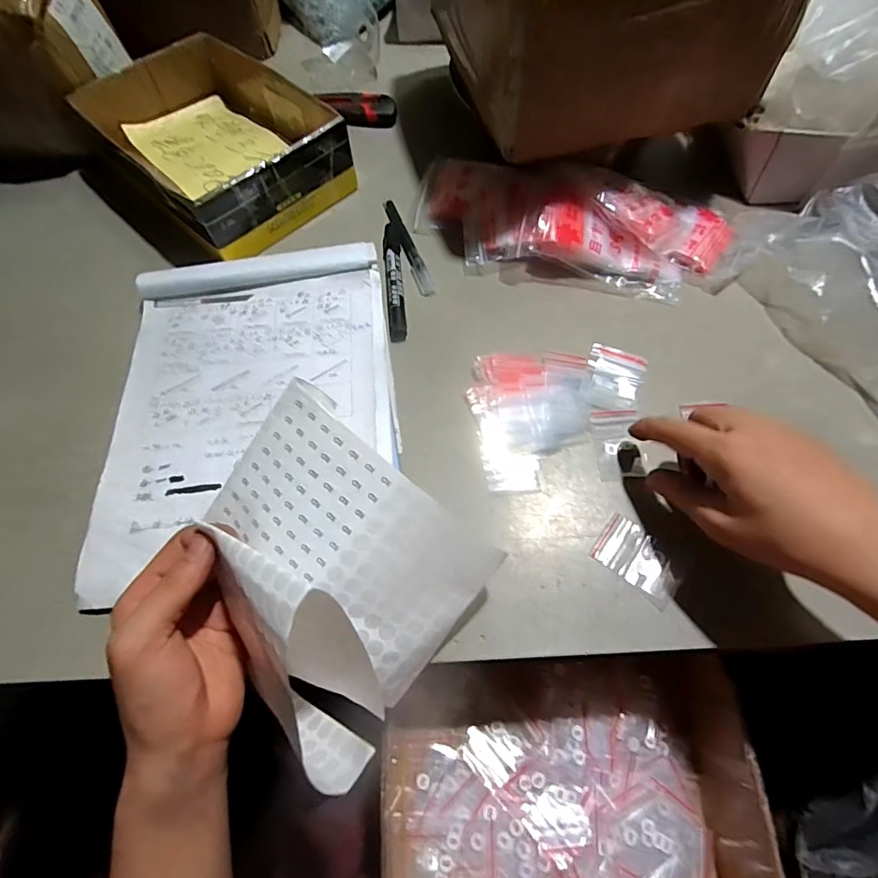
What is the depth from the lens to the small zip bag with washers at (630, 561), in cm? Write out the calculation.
Edges: (602, 531), (678, 587)
True size across the line of sight ≈ 6.6 cm
Size in the image = √((678 − 602)² + (587 − 531)²) = 94 px
Focal length ≈ 490 px
Distance = focal length × true size / size in the image = 490 × 6.6 / 94 = 34.4 cm
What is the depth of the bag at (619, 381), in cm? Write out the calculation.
Edges: (620, 349), (603, 410)
True size across the line of sight ≈ 5.4 cm
Size in the image = √((620 − 603)² + (410 − 349)²) = 63 px
Distance = focal length × true size / size in the image = 490 × 5.4 / 63 = 42.0 cm
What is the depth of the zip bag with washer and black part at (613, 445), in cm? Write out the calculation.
Edges: (610, 410), (617, 479)
True size across the line of sight ≈ 5.5 cm
Size in the image = √((617 − 610)² + (479 − 410)²) = 69 px
Distance = focal length × true size / size in the image = 490 × 5.5 / 69 = 39.1 cm
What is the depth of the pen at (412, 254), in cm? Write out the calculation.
Edges: (389, 200), (430, 296)
True size across the line of sight ≈ 10.5 cm
Size in the image = √((430 − 389)² + (296 − 200)²) = 104 px
Distance = focal length × true size / size in the image = 490 × 10.5 / 104 = 49.5 cm
